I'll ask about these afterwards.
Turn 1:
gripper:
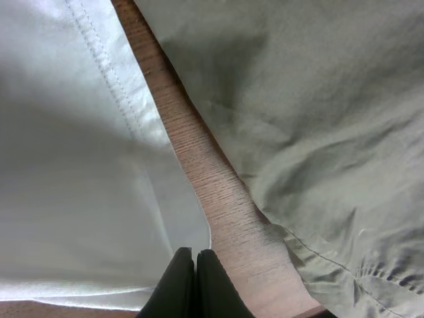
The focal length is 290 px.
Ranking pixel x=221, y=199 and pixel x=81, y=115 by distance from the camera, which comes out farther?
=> pixel x=221, y=199
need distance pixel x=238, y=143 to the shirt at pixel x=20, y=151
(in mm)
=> 123
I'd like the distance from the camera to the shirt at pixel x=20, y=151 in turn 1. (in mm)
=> 155
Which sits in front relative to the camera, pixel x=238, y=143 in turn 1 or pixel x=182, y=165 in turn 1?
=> pixel x=238, y=143 in turn 1
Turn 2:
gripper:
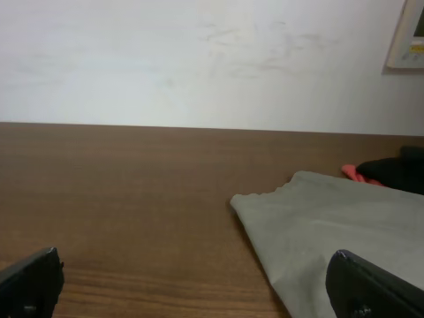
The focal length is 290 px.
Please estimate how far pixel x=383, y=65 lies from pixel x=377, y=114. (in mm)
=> 100
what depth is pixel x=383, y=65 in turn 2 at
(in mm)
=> 574
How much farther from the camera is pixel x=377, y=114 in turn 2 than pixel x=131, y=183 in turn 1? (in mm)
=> 439
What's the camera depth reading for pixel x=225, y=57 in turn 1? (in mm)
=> 137
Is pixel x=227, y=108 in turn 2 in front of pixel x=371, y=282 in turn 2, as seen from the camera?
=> no
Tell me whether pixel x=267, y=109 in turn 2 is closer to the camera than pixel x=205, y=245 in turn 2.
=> no
